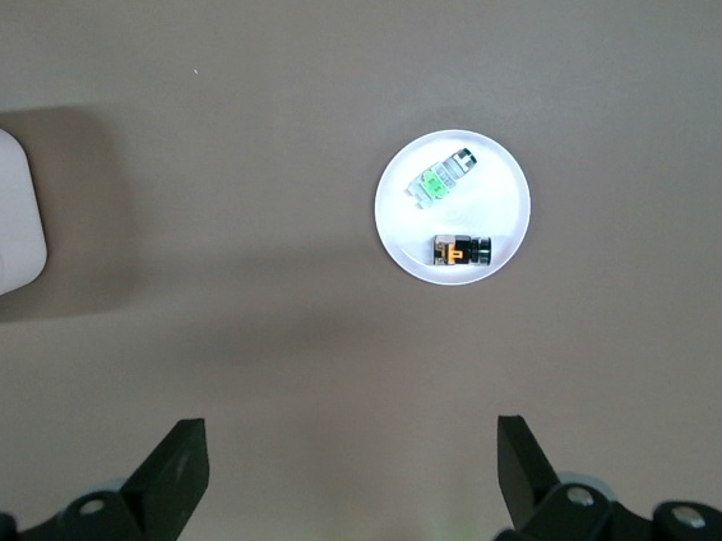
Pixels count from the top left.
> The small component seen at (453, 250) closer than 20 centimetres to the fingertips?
No.
